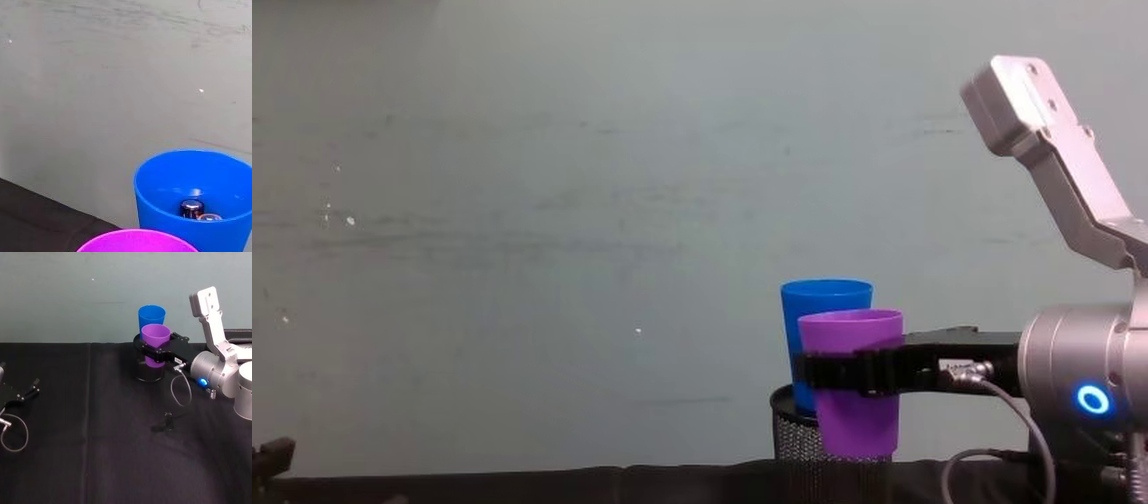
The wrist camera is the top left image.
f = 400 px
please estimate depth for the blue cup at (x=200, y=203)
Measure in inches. 8.6
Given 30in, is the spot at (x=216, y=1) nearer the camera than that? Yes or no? Yes.
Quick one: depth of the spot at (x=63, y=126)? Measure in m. 0.827
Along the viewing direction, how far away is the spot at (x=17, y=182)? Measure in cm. 102.5
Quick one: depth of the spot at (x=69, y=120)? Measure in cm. 81.0
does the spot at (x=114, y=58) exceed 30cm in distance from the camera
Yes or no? Yes.
